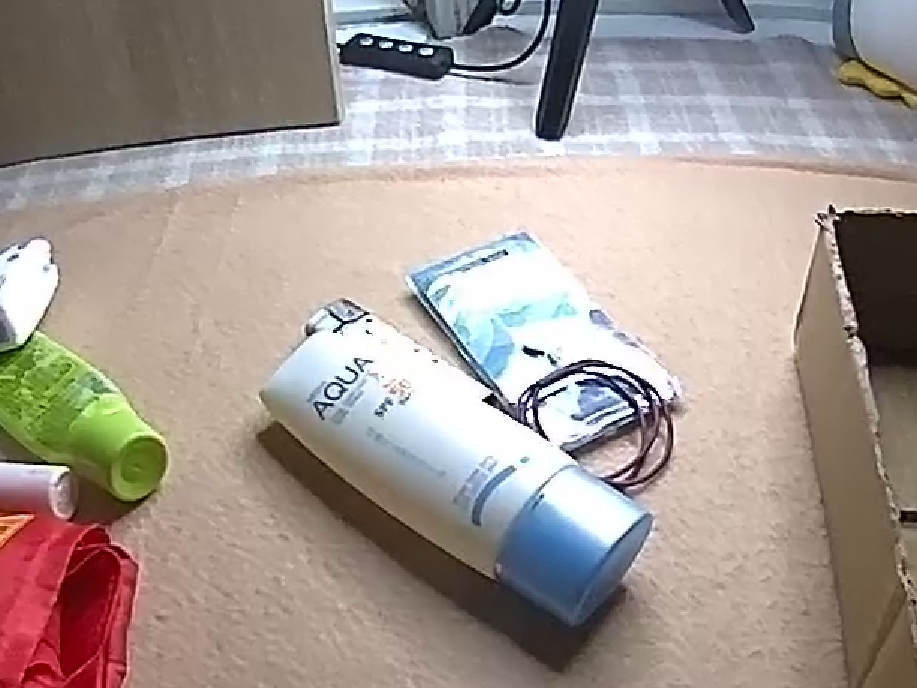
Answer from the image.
Looking at the picture, what's the actual width of the blue cap at [582, 531]?
=> 3.6 cm
How far is the blue cap at [582, 531] from me, looking through this camera?
=> 26.8 cm
